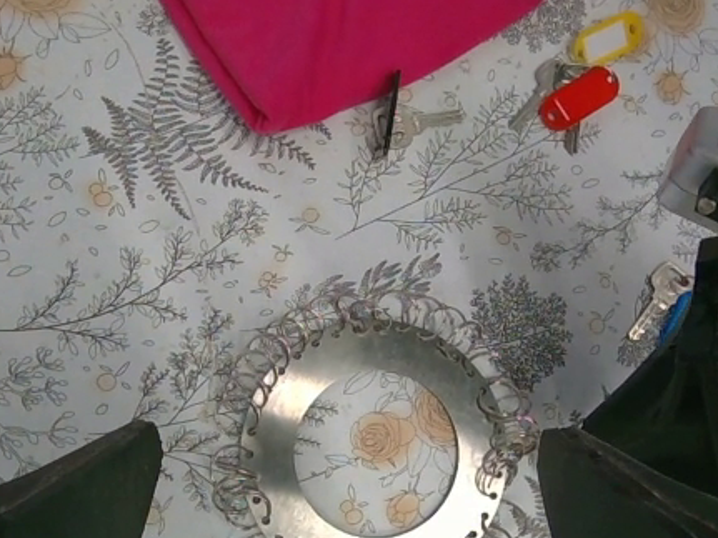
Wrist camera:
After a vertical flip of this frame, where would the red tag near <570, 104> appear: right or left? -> Right
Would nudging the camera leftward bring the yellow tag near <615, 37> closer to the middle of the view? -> No
